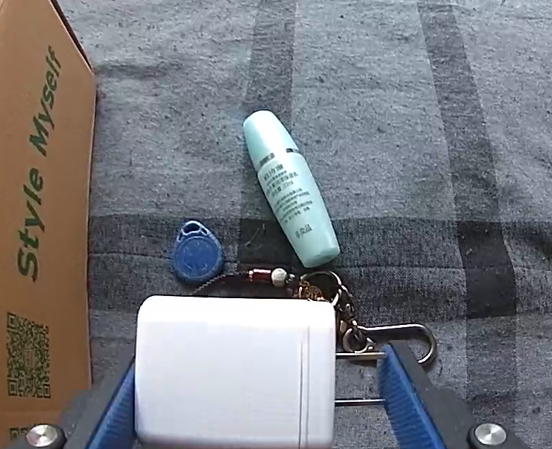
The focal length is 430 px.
<question>Tell me the distance from the camera to pixel <452, 355>. Answer in a sentence.</question>
<answer>In this image, the depth of pixel <452, 355> is roughly 19.0 centimetres.</answer>
<question>How far is pixel <382, 43> from where the picture was taken? Answer in a sentence.</question>
<answer>In this image, the depth of pixel <382, 43> is roughly 26.4 centimetres.</answer>
<question>What is the distance between the camera and pixel <193, 368>? Tell me briefly.</question>
<answer>The depth at pixel <193, 368> is 9.8 centimetres.</answer>
<question>From where this photo was taken, how far away is pixel <103, 178>? Tell me briefly.</question>
<answer>From the lens, pixel <103, 178> is about 23.8 centimetres away.</answer>
<question>Report the depth value at pixel <8, 382>. Tell me briefly.</question>
<answer>The depth at pixel <8, 382> is 12.7 centimetres.</answer>
<question>What's the distance to pixel <19, 285> from the camera position? Tell me briefly.</question>
<answer>Along the camera's viewing axis, pixel <19, 285> is 14.8 centimetres out.</answer>
